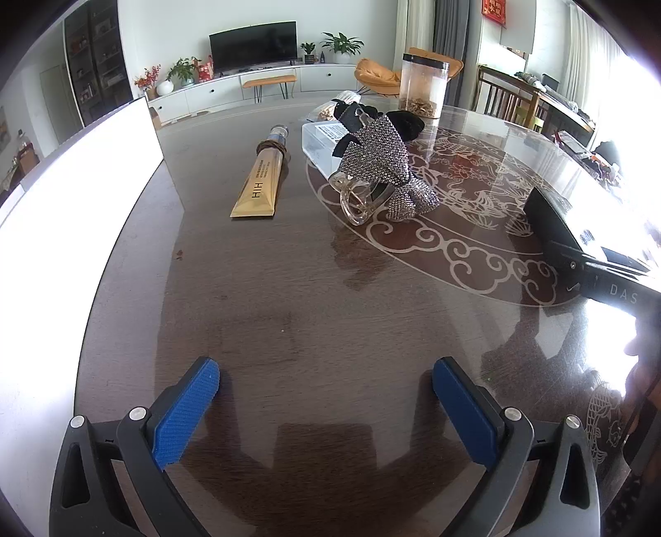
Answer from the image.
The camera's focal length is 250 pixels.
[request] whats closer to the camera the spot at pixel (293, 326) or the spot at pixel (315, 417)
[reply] the spot at pixel (315, 417)
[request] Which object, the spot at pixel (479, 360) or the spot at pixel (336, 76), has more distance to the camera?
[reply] the spot at pixel (336, 76)
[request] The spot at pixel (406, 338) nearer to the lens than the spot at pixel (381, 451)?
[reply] no
